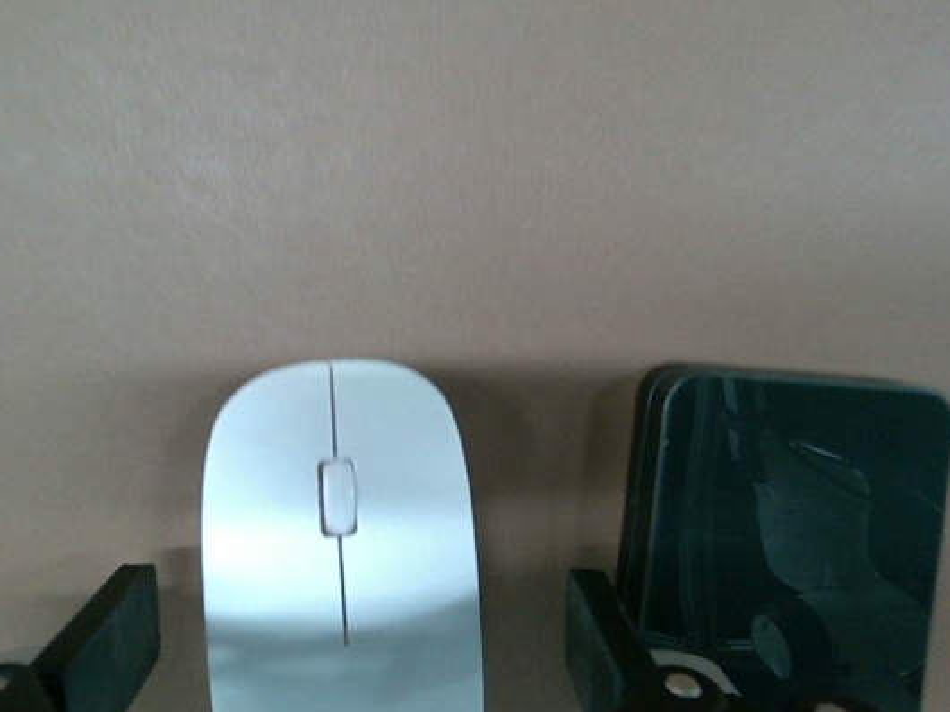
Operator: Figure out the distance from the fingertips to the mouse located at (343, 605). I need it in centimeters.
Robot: Looks like 1.9 cm.
